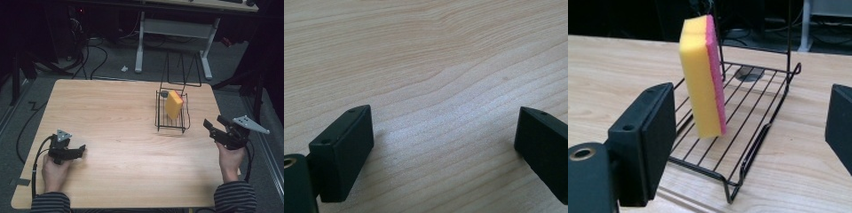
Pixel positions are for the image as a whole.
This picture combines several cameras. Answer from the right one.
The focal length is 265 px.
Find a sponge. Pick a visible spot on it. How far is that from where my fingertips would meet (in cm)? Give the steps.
Where the fingertips would meet: at (750, 108), depth ~ 11.2 cm
Sponge: at (700, 77), depth ~ 23.8 cm
Ahead = object depth - fingertip depth = 23.8 - 11.2 = 12.6 cm
Right of the fingertips ~ -3.5 cm
Down from the fingertips ~ -2.0 cm
Straight-line distance = sqrt(ahead**2 + right**2 + down**2) = sqrt(12.6**2 + (-3.5)**2 + (-2.0)**2) = 13.2 cm
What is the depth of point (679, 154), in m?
0.32
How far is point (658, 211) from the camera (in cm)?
26.1
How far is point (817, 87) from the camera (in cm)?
38.6
